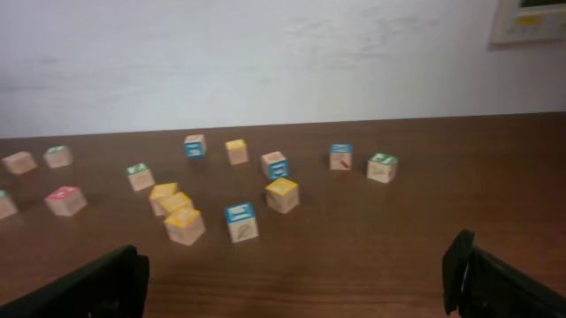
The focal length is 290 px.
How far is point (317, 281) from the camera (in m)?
0.283
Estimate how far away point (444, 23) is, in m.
0.512
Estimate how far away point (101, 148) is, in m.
0.606
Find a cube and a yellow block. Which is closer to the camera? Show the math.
Cube: pixel (240, 215), depth ≈ 33.1 cm
Yellow block: pixel (281, 185), depth ≈ 37.4 cm
Depths: 33.1 < 37.4
Answer: cube
